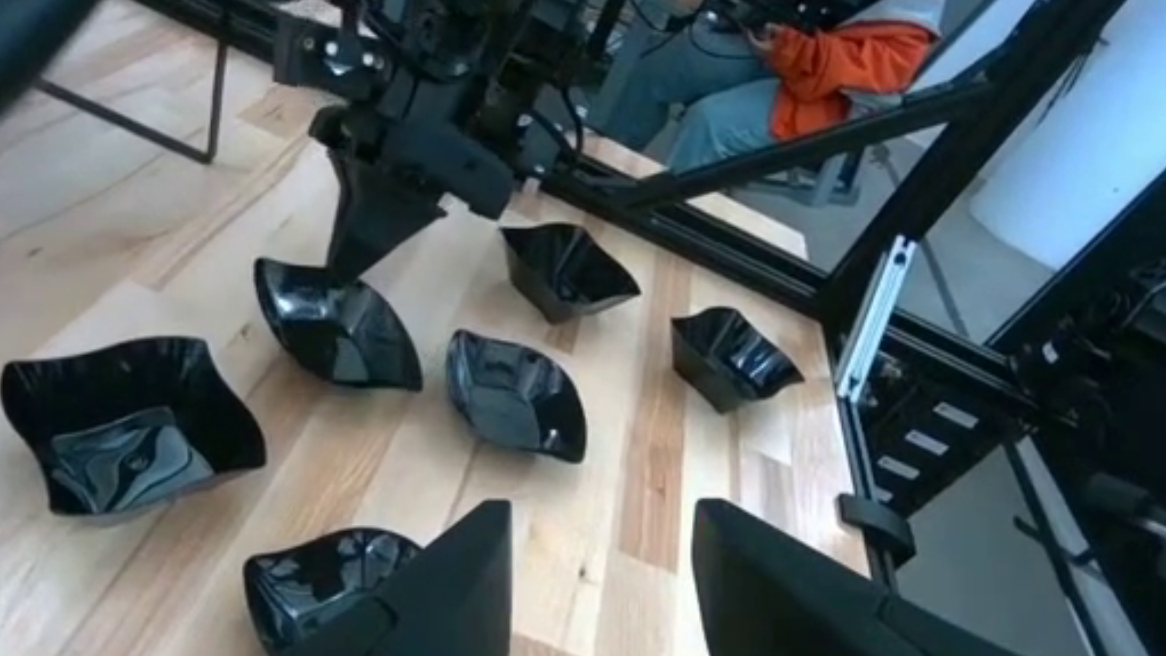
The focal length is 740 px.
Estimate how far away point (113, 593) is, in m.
0.298
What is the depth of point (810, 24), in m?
1.805
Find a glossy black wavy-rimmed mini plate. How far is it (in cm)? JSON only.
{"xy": [136, 426], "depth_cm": 34.9}
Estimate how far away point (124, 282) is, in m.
0.414
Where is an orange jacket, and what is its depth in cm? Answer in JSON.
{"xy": [867, 56], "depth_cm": 189.1}
